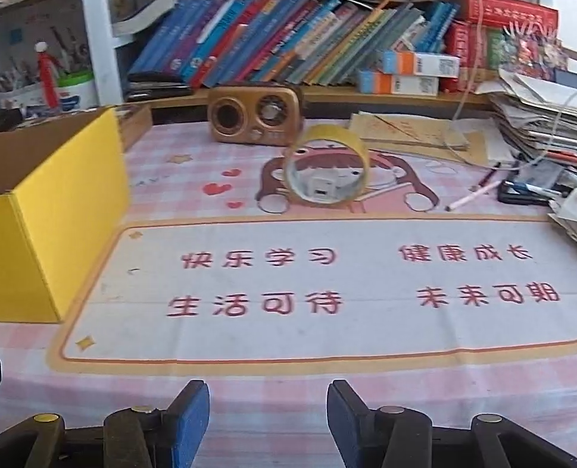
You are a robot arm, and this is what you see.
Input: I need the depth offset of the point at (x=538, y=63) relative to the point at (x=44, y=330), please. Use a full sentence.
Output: Along the optical axis, the point at (x=538, y=63) is offset behind the point at (x=44, y=330) by 0.397 m.
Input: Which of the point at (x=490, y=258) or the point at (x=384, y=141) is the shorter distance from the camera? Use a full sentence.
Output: Comparing the point at (x=490, y=258) with the point at (x=384, y=141), the nearer to the camera is the point at (x=490, y=258).
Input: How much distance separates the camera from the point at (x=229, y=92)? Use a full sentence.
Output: The camera sees the point at (x=229, y=92) at a depth of 0.607 m.
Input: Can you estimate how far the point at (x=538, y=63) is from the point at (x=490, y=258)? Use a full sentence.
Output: The distance from the point at (x=490, y=258) to the point at (x=538, y=63) is 0.557 m.
